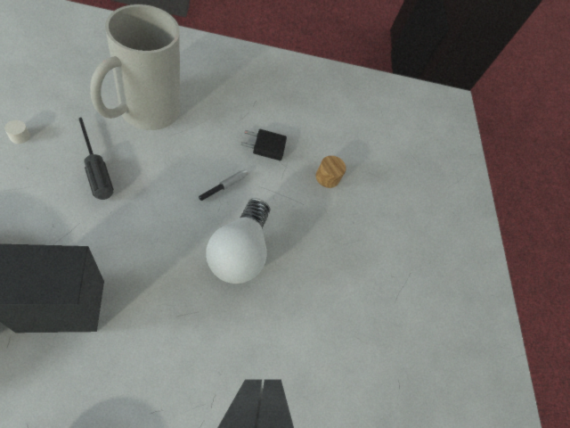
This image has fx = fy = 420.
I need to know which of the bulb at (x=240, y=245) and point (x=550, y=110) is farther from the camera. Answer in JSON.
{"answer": "point (x=550, y=110)"}

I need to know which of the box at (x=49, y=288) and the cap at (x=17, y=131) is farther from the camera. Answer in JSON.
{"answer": "cap"}

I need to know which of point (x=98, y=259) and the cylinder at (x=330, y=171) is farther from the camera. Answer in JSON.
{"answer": "cylinder at (x=330, y=171)"}

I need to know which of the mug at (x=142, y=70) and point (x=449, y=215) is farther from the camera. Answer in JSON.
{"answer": "point (x=449, y=215)"}

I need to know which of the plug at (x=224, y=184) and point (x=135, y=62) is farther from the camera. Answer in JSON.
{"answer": "plug at (x=224, y=184)"}

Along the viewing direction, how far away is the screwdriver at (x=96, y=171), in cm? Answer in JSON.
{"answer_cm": 43.5}

